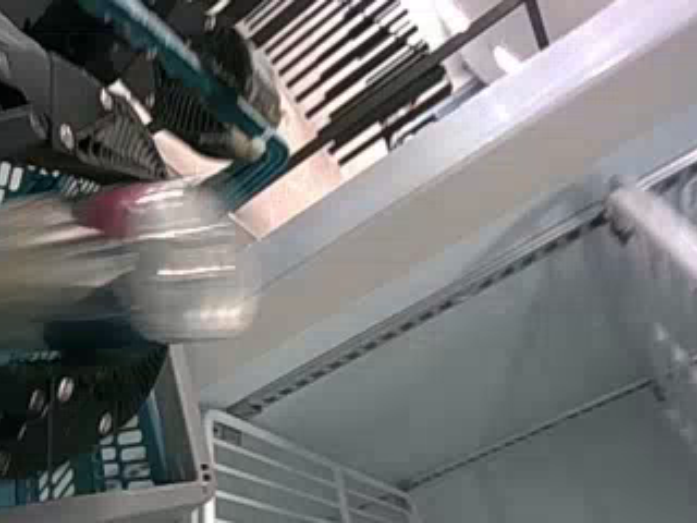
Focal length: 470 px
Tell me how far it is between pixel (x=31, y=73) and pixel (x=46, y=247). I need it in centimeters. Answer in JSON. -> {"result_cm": 4.3}
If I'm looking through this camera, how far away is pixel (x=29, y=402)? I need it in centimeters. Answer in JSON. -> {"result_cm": 10.7}
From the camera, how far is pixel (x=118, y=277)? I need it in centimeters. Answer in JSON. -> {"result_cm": 12.0}
